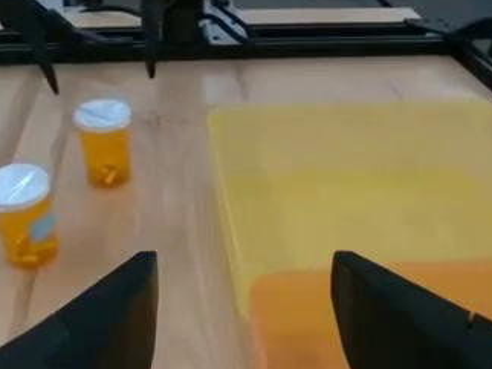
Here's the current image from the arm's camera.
Q1. Quick sanity check: is the yellow tray near x=399, y=181 closer than 20 cm to the end effector tips?
Options: Yes | No
A1. No

